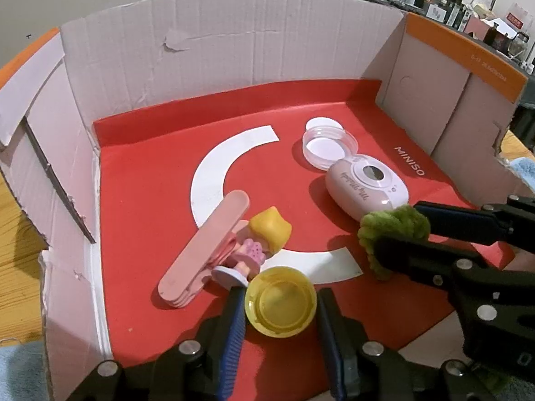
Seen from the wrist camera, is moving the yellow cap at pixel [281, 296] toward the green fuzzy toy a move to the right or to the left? right
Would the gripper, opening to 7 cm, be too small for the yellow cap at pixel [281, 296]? no
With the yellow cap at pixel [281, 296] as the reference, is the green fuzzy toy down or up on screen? up
